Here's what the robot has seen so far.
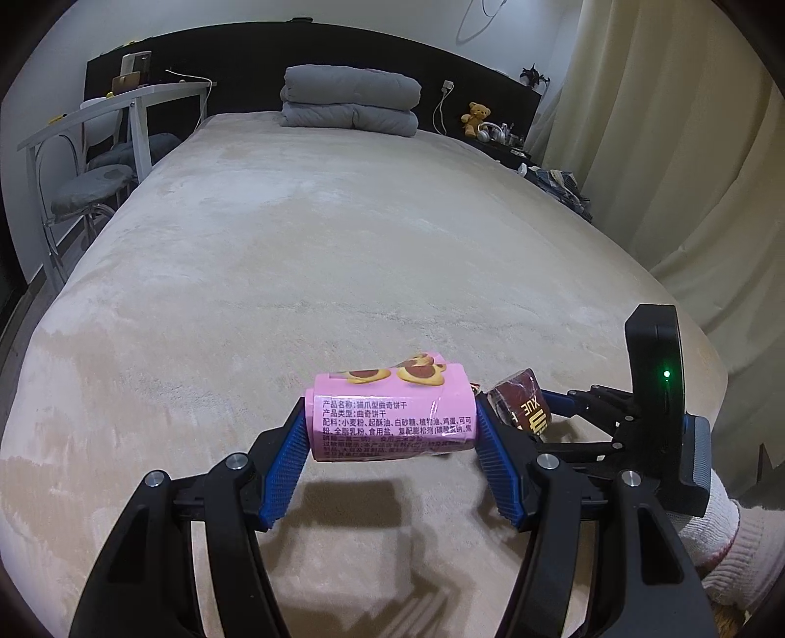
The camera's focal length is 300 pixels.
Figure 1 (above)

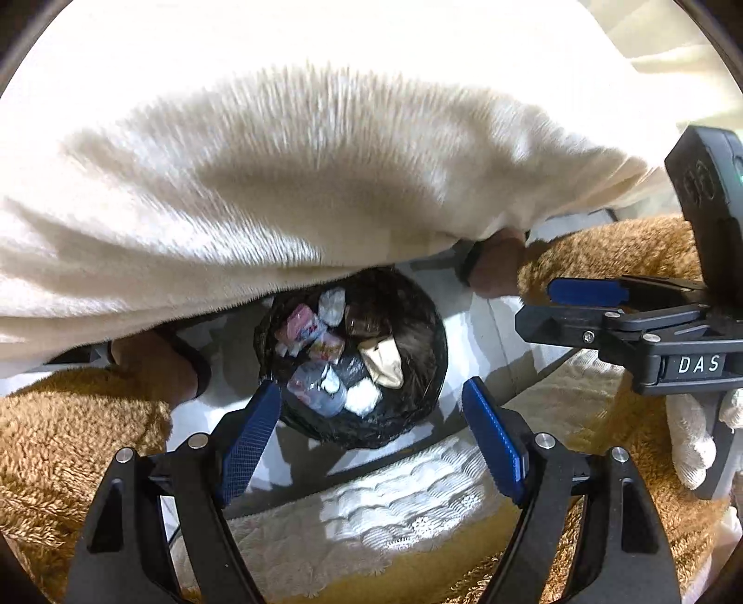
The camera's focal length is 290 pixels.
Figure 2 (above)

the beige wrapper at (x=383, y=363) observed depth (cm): 45.3
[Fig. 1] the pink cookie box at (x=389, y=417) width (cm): 3.4
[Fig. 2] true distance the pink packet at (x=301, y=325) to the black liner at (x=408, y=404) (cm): 19.4
